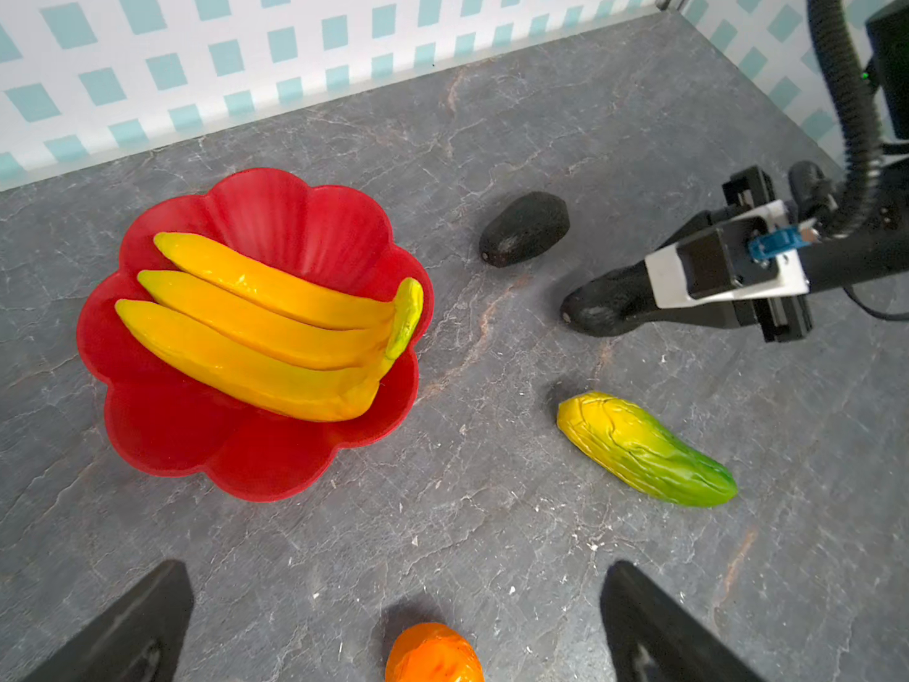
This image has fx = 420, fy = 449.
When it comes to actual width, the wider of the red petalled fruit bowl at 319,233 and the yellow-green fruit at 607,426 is the red petalled fruit bowl.
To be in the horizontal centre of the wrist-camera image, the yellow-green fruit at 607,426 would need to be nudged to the left.
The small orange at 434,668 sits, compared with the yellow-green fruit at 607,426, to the left in the photo.
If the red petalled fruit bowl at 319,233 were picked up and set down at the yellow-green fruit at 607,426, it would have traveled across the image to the right.
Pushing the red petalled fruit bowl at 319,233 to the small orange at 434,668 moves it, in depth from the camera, closer
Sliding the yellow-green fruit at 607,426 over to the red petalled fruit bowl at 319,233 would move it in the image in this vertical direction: up.
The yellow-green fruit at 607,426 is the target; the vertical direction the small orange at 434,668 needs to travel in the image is up.
